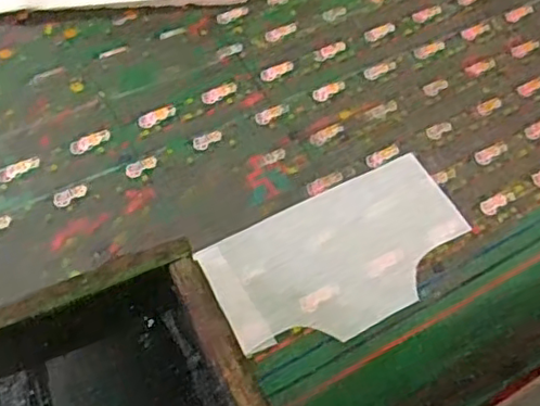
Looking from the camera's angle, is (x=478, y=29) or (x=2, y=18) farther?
(x=478, y=29)

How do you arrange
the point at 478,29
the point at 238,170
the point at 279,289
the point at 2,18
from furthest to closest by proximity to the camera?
1. the point at 478,29
2. the point at 2,18
3. the point at 238,170
4. the point at 279,289

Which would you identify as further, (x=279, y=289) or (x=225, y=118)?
(x=225, y=118)

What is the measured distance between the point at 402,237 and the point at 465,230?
72 mm

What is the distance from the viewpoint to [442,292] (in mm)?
649

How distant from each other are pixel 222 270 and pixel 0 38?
1.243 ft

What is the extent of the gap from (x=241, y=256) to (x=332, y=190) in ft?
0.405

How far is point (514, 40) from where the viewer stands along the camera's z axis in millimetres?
860

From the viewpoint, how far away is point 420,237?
665 mm

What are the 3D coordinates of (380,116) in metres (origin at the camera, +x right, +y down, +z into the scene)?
(0.122, -0.097, 0.750)

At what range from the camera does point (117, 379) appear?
0.554 m

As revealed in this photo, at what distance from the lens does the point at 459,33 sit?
84.4cm

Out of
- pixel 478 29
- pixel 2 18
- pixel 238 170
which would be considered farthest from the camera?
pixel 478 29

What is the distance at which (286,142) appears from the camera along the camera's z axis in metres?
0.711

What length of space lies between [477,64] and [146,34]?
0.399 metres

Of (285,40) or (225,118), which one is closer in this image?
(225,118)

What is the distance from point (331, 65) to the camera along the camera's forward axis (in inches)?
31.11

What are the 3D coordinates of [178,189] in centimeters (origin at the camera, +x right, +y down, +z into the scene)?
(-9.2, -1.4, 66.3)

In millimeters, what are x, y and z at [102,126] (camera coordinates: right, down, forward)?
(-177, -81, 689)

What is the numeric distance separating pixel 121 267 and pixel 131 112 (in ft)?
0.696

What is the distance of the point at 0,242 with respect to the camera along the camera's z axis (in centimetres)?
60.3

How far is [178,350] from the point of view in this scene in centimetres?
57.2

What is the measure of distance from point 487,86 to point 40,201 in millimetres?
523
